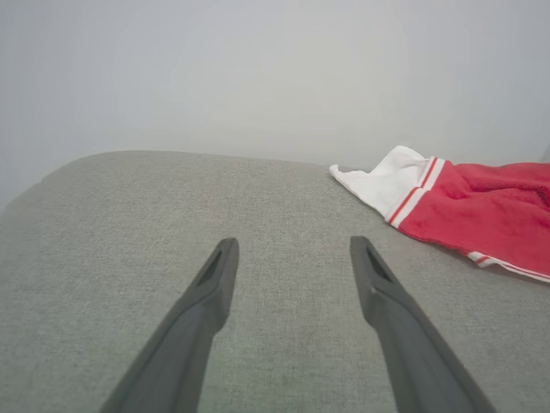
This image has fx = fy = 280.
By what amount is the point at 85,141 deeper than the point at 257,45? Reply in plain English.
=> My estimate is 10.7 cm.
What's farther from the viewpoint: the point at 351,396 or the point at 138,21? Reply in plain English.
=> Probably the point at 138,21.
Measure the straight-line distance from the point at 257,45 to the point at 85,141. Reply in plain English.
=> Somewhere around 38.6 cm.
